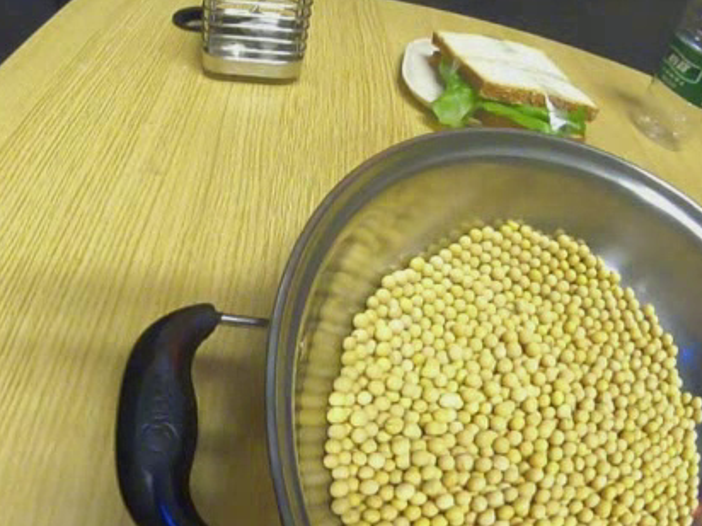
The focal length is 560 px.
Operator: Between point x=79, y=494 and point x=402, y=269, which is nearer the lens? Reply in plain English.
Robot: Point x=79, y=494 is in front.
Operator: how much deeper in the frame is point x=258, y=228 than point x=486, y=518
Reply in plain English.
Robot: That's about 2.7 inches.
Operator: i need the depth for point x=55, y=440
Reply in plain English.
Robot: 6.0 inches or so.
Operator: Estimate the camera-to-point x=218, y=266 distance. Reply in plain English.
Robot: Roughly 8.7 inches.
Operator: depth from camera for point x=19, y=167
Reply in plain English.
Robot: 9.1 inches from the camera.
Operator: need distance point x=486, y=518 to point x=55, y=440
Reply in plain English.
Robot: roughly 6.1 inches
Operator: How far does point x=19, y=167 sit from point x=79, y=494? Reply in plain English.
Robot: The distance is about 7.3 inches.
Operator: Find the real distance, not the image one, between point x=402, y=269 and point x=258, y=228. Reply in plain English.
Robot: It comes to 2.7 inches.
